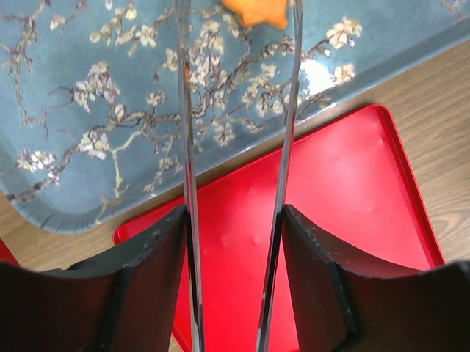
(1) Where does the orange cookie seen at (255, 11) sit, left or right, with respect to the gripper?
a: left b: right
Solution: b
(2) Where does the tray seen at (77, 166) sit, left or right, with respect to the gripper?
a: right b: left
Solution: b
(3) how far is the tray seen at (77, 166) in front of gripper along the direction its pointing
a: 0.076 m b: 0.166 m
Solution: a
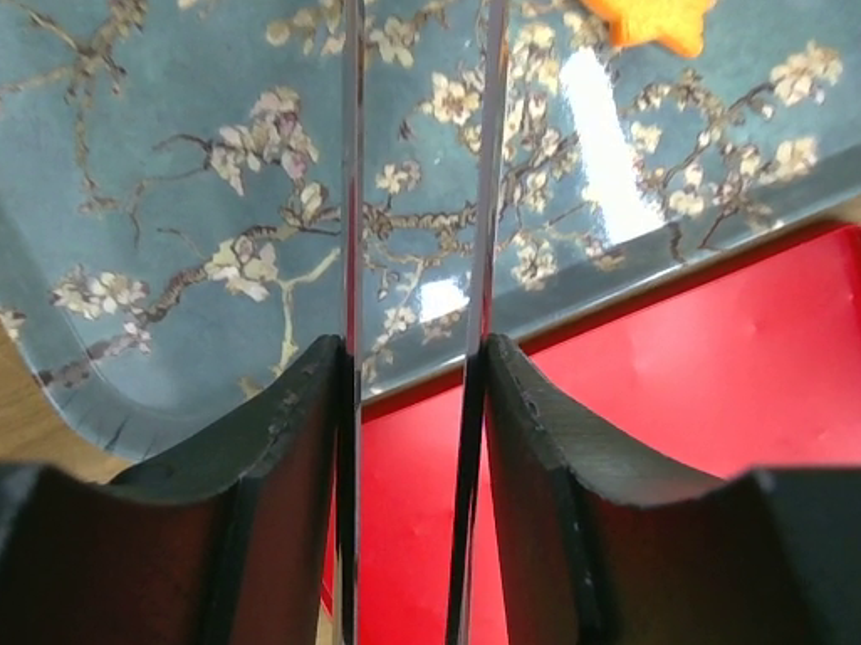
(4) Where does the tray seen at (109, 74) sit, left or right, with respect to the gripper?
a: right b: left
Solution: b
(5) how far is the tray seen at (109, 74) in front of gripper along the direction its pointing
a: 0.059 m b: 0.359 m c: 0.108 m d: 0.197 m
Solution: c
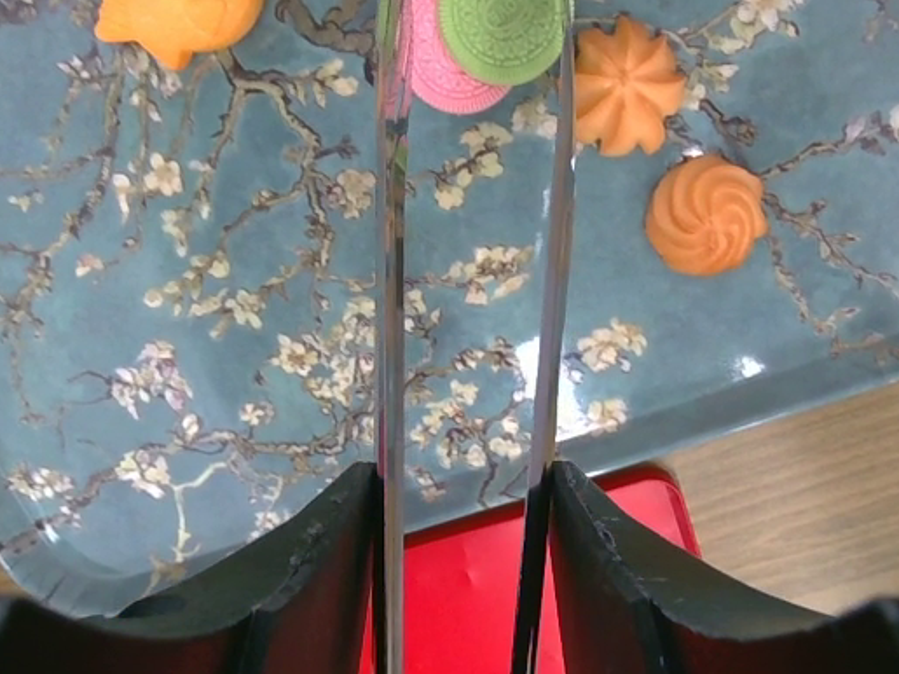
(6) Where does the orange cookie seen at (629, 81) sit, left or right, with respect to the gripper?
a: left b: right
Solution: b
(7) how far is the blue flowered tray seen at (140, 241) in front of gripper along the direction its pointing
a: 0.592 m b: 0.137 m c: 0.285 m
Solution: b
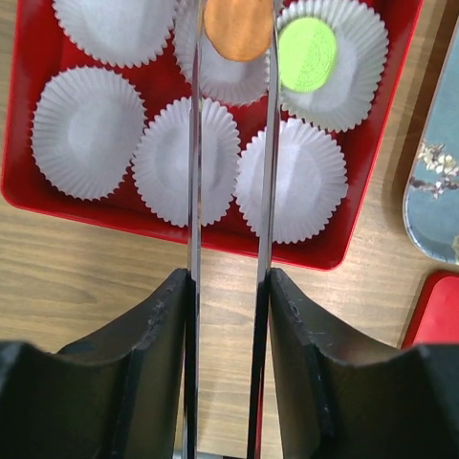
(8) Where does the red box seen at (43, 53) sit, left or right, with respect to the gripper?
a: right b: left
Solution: b
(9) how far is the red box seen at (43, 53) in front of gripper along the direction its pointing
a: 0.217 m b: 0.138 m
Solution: b
